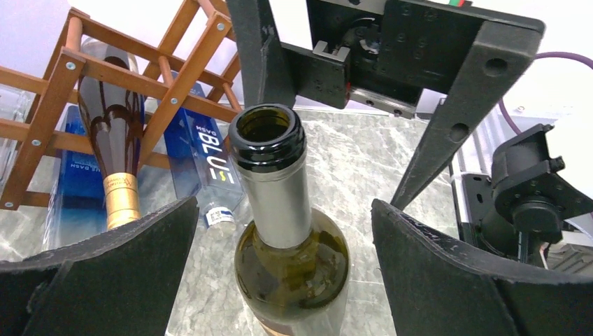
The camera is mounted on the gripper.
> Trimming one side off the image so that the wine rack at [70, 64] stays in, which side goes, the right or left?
right
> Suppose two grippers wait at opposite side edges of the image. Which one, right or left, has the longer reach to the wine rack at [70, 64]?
right
